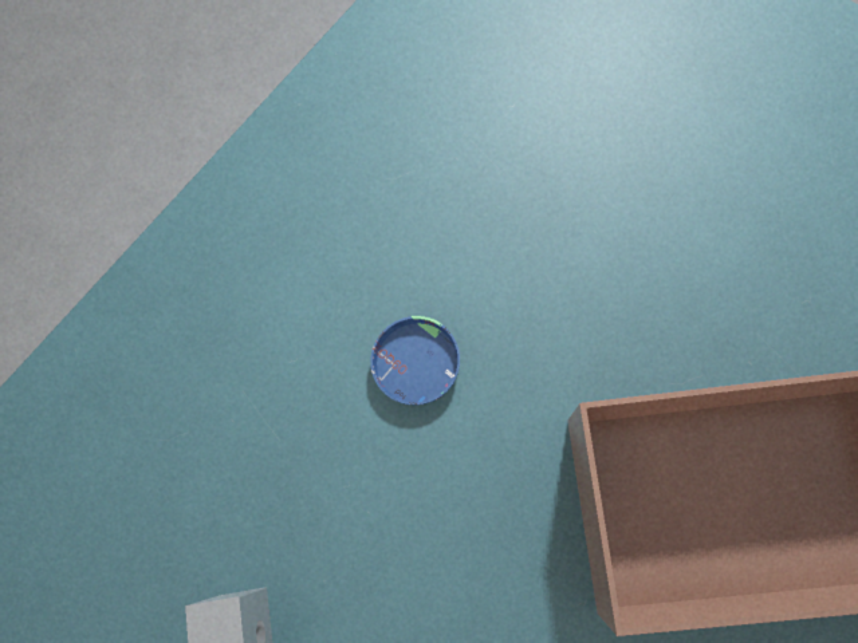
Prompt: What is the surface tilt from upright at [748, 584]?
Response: 90°

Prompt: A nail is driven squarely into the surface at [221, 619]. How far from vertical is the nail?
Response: 0°

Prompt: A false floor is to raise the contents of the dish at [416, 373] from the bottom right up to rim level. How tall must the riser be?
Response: 9 mm

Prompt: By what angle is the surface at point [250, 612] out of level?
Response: 90°

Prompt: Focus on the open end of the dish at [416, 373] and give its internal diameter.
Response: 49 mm

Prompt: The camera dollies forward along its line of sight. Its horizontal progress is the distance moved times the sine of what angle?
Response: 16°

